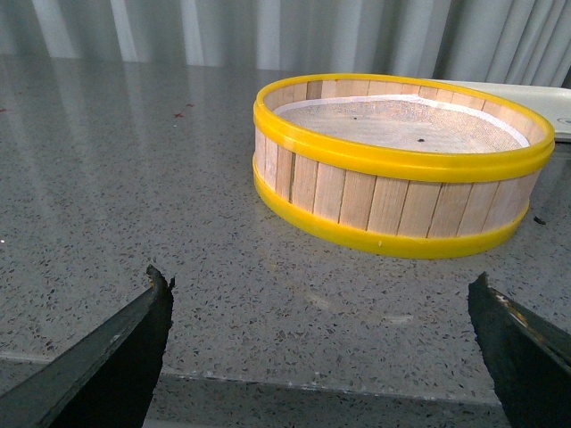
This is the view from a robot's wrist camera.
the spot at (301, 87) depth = 34.5 centimeters.
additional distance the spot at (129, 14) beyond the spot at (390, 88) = 31.6 centimeters.
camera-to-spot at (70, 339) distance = 16.0 centimeters.
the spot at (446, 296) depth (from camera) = 19.3 centimeters.
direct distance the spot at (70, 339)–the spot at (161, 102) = 40.8 centimeters.
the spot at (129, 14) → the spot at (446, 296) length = 77.0 centimeters.
